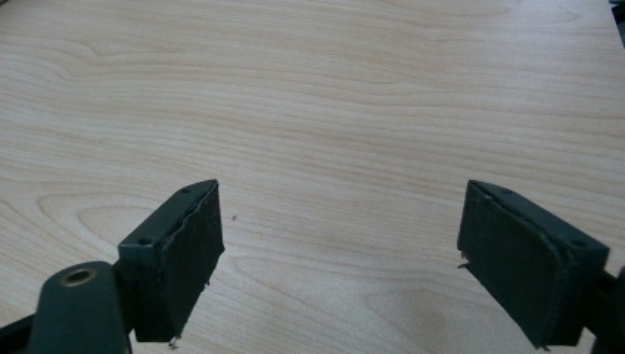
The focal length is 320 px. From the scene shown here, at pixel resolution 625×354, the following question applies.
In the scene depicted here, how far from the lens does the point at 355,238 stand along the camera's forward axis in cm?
14.3

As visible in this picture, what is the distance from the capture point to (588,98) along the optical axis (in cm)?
17.6

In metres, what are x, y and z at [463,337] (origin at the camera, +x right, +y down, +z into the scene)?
(0.056, 0.059, 0.118)

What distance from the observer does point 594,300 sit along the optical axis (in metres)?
0.062

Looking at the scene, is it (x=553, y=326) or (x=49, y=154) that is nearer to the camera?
(x=553, y=326)

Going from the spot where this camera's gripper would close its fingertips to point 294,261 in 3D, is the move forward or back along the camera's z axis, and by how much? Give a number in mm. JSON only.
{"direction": "forward", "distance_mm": 27}

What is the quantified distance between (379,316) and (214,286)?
69mm

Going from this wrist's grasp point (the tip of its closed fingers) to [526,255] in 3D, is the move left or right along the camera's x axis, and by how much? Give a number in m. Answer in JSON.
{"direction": "right", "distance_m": 0.039}

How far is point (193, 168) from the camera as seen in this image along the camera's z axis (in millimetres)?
172

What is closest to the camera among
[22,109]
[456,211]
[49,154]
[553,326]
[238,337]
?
[553,326]

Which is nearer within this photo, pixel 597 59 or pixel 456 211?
pixel 456 211

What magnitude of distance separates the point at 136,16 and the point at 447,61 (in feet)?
0.823

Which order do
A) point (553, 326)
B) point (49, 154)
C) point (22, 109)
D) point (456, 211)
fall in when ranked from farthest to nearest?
point (22, 109)
point (49, 154)
point (456, 211)
point (553, 326)

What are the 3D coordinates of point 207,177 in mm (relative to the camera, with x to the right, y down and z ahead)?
(-55, 1, 168)

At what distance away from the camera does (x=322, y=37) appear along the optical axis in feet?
0.748

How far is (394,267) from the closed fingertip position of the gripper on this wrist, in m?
0.046

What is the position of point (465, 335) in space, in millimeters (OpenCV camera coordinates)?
(57, 59, 118)

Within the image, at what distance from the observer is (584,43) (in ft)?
0.659

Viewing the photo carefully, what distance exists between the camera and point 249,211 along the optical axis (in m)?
0.154

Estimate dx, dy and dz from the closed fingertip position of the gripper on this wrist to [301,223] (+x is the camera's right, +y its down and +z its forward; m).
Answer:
(-0.014, 0.015, 0.036)

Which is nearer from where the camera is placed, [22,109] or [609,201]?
[609,201]

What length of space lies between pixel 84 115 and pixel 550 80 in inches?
11.27

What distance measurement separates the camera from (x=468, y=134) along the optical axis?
169mm

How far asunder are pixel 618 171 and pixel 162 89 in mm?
257

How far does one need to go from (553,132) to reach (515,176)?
0.126 feet

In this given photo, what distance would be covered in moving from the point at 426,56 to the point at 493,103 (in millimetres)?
53

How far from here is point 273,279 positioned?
0.445 feet
